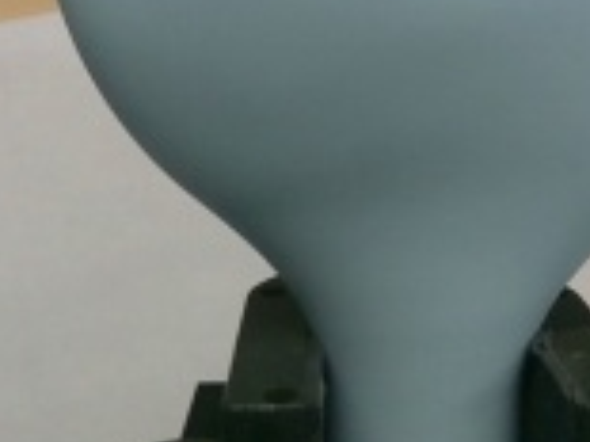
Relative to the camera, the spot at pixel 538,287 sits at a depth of 8.4 cm.
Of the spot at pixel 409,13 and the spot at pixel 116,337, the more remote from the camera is the spot at pixel 116,337.
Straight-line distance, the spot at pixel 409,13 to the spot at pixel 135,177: 21.3 cm.
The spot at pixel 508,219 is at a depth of 7.9 cm.
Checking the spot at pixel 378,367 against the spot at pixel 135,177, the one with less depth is the spot at pixel 378,367.
